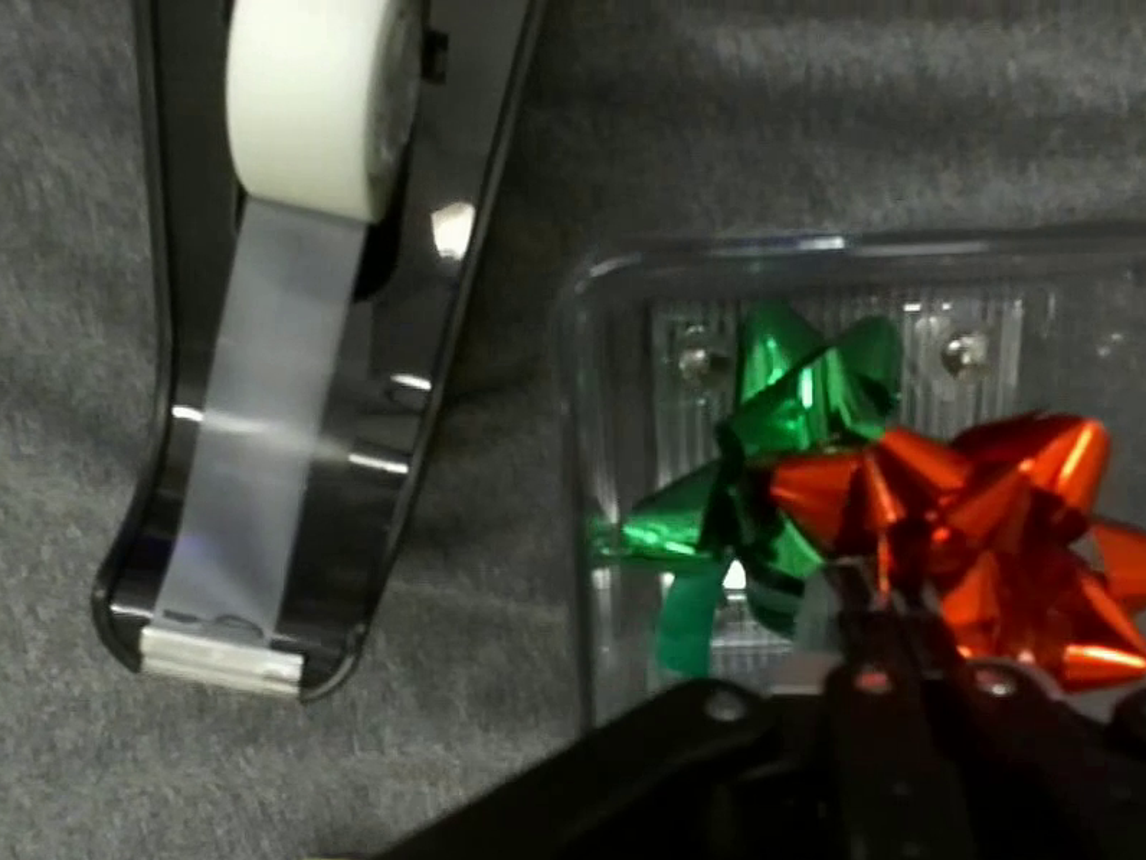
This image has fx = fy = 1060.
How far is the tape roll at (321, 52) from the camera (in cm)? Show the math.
Physical size ≈ 2.7 cm
Opposite edges: (228, 111), (412, 111)
Apparent size = 412 - 228 = 184 px
Depth = focal length × physical size / apparent size = 1060 × 2.7 / 184 = 15.6 cm
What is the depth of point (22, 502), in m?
0.230
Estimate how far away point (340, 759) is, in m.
0.252
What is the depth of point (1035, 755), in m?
0.106
